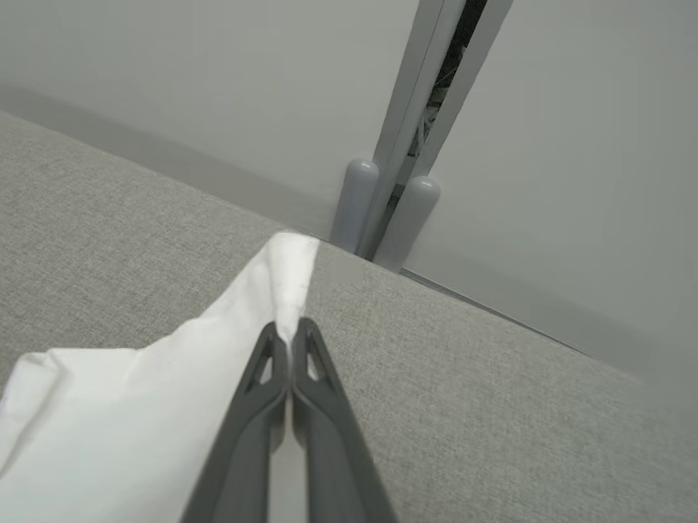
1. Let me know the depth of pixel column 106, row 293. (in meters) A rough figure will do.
0.18 m.
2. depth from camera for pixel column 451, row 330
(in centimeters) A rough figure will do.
22 cm.
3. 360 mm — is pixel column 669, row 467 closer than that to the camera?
Yes.
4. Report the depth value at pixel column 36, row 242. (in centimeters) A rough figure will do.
20 cm.
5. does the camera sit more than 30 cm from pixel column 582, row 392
No.
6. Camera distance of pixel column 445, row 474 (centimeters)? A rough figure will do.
16 cm.
